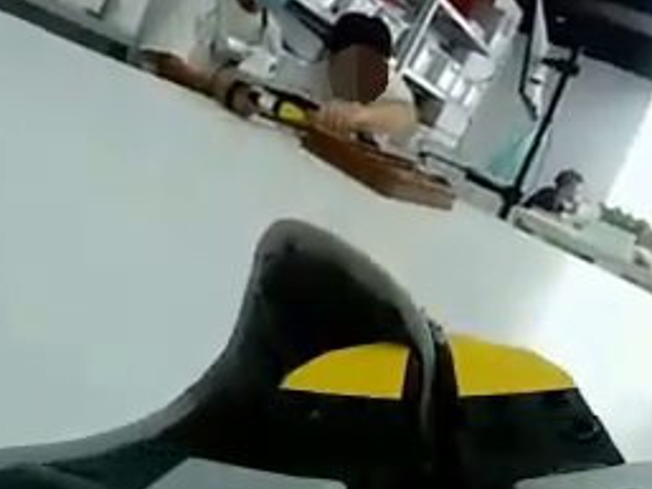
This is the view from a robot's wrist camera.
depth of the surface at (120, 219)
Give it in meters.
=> 0.34 meters
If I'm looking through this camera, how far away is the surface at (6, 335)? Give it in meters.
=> 0.18 meters
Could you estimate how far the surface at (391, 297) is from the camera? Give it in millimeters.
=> 119 millimeters
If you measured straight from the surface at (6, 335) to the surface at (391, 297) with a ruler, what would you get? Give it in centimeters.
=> 16 centimeters
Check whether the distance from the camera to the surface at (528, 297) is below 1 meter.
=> yes
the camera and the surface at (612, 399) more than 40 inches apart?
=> no
